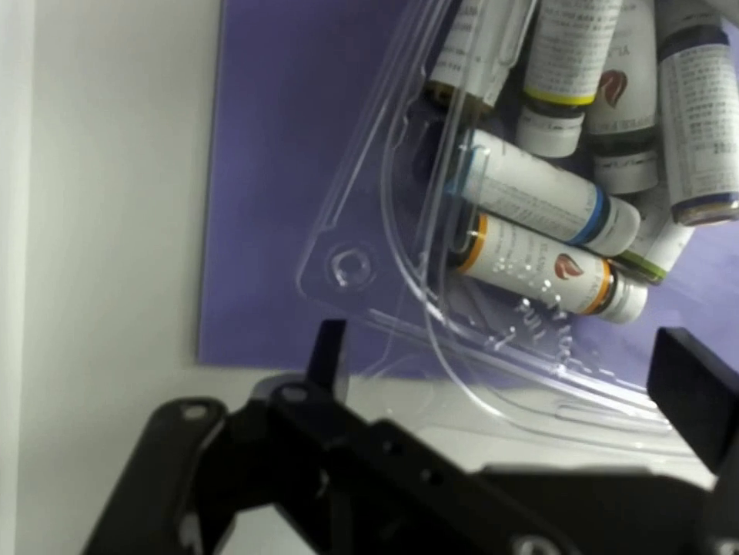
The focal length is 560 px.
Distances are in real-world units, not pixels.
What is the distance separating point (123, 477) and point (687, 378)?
12.7 centimetres

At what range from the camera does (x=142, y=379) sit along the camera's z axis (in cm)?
21.4

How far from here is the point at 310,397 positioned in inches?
4.55

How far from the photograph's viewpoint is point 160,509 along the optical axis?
8.5cm

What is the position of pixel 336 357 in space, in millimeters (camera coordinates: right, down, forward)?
(-8, 19, 134)

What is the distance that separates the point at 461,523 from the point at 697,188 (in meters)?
0.153

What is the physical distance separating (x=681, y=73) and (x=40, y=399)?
0.820 ft

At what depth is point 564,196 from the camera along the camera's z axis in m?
0.192

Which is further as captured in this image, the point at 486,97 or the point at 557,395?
the point at 557,395

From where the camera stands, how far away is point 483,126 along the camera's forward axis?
0.633 feet

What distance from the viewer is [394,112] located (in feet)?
0.659

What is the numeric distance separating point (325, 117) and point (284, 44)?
2.7cm

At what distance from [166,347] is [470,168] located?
0.418 feet

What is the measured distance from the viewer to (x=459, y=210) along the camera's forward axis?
203 millimetres

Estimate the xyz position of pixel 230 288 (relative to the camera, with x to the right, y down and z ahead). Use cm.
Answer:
(-5.1, 0.4, 20.9)

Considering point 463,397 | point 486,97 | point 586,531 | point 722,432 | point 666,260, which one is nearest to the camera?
point 586,531

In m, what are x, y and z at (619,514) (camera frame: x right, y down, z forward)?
(0.038, 0.036, 0.085)

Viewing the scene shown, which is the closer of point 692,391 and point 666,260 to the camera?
point 692,391

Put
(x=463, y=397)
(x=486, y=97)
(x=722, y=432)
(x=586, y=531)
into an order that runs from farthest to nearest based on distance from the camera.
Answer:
1. (x=463, y=397)
2. (x=486, y=97)
3. (x=722, y=432)
4. (x=586, y=531)

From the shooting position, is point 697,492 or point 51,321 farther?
point 51,321

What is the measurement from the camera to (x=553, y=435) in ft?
0.811

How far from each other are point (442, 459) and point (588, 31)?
14.1 cm

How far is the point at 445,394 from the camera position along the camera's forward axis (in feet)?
0.767
